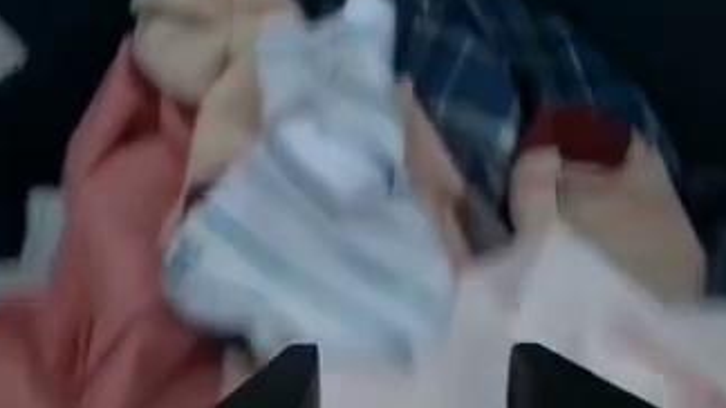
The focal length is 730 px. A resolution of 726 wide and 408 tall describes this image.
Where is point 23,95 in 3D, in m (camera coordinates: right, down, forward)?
(-0.140, -0.045, 0.300)

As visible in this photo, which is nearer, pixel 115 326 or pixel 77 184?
pixel 115 326

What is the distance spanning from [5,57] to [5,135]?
0.115 feet

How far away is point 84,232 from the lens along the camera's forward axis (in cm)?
23.7

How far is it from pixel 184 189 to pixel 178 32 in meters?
0.069

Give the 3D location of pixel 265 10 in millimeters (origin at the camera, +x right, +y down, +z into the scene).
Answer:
(-34, -68, 260)

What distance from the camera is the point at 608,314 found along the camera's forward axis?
190 millimetres

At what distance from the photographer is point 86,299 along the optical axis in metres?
0.228

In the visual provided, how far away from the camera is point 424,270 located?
0.654ft

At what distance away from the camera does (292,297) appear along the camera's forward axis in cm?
19.8

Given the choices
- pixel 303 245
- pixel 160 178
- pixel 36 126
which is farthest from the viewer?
pixel 36 126

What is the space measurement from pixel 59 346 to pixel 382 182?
0.112 m

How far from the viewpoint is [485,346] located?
191mm

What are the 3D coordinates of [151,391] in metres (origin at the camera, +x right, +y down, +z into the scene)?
(-0.063, 0.056, 0.214)

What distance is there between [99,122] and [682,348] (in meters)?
0.204

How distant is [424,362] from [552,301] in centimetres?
3.7

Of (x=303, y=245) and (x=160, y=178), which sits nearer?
(x=303, y=245)

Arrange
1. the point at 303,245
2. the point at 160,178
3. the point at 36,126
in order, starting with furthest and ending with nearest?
the point at 36,126, the point at 160,178, the point at 303,245

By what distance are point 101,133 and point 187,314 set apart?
0.088 m

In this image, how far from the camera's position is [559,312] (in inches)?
7.46

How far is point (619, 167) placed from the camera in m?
0.239

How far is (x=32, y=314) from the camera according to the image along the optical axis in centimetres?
22.3
